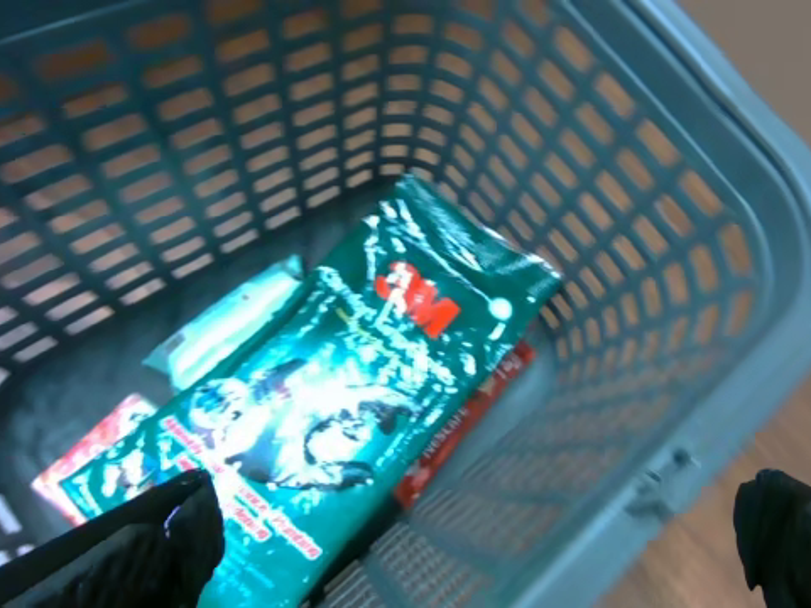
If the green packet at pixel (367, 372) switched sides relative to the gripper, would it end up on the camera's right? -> Yes.
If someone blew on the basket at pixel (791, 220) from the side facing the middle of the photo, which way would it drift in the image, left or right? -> Right.
